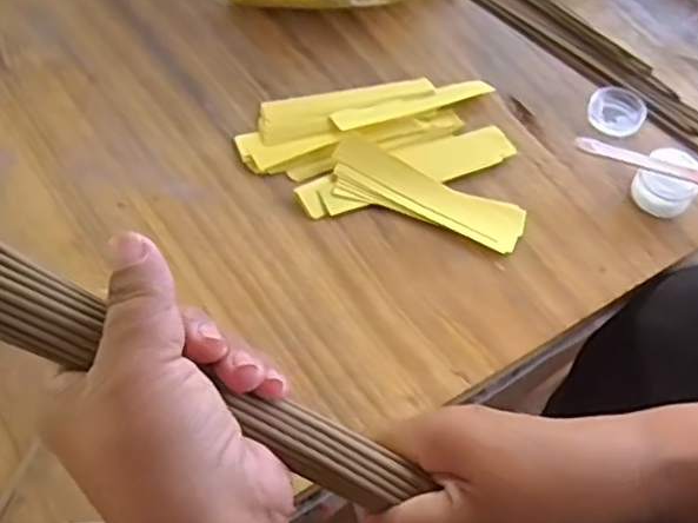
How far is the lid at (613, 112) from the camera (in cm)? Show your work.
Opposite edges: (586, 112), (647, 112)
True span ≈ 4.1 cm
Span in pixels = 647 - 586 = 61 px
Focal length ≈ 740 px
Distance = focal length * true span / span in pixels = 740 * 4.1 / 61 = 49.7 cm
